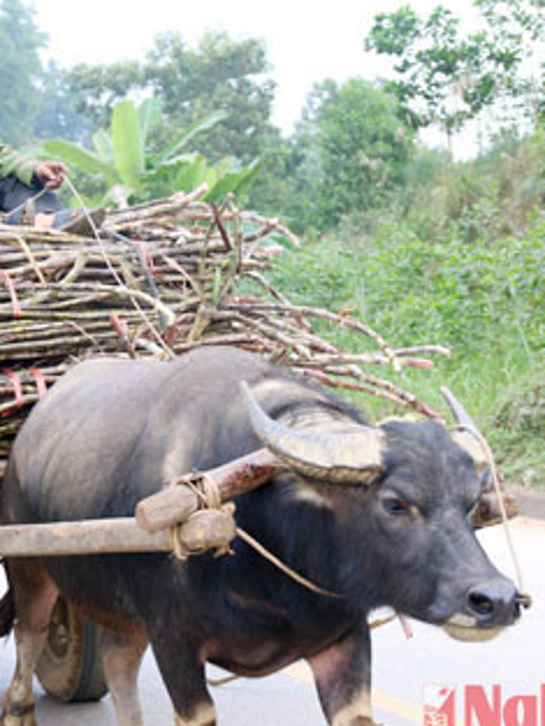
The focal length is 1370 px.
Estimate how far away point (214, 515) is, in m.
3.23
